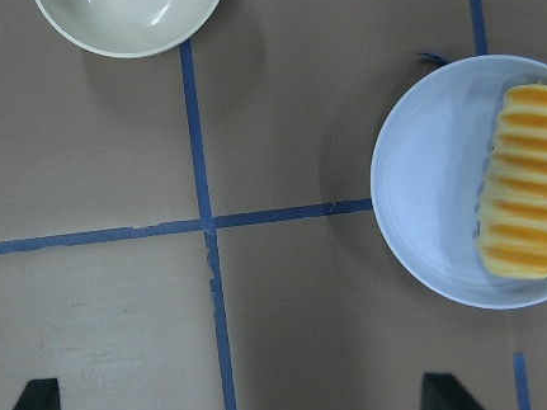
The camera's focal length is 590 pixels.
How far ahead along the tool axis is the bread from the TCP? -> 0.290 meters
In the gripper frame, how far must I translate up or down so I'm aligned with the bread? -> up 0.003 meters
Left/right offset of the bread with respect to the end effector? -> right 0.238 meters
